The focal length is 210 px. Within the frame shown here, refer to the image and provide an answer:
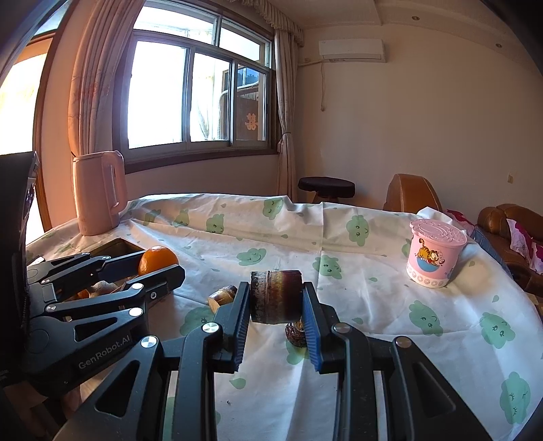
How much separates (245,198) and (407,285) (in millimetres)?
358

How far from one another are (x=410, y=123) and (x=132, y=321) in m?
2.521

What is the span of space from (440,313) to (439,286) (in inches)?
2.56

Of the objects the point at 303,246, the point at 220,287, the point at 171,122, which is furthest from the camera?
the point at 171,122

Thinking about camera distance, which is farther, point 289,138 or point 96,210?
point 289,138

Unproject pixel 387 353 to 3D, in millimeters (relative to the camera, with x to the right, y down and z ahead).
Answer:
(44, 47, 63)

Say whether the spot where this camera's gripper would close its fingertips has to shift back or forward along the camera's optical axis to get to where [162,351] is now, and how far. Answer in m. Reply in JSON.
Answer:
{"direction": "back", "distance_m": 0.065}

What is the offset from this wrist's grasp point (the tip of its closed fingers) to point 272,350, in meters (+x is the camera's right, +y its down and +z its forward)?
(-0.002, 0.074, 0.046)

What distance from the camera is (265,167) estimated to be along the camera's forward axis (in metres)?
2.159

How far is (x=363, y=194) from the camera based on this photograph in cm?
222.9

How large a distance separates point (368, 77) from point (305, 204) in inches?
92.34

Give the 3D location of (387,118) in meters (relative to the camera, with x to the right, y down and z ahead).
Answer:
(1.245, -1.265, 1.774)

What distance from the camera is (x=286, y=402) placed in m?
0.123

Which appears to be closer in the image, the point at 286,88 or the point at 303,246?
the point at 303,246

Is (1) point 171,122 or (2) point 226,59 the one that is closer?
(1) point 171,122

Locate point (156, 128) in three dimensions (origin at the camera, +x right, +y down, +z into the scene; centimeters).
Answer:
(-83.0, -74.6, 117.1)

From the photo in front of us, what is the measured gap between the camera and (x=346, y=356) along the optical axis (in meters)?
0.061

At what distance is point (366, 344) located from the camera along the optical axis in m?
0.065

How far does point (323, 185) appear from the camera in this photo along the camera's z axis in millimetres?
1940

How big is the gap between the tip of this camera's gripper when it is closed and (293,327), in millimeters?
79

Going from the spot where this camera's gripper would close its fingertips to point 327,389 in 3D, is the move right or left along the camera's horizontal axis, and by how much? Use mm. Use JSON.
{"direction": "right", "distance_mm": 43}

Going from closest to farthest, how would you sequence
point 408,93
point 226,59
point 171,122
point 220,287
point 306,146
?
point 220,287 → point 171,122 → point 226,59 → point 408,93 → point 306,146

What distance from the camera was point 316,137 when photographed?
90.34 inches

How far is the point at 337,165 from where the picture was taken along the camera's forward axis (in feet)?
7.501

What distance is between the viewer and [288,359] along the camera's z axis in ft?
0.541

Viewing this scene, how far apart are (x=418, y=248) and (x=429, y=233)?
0.090ft

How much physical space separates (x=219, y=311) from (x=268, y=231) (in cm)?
30.4
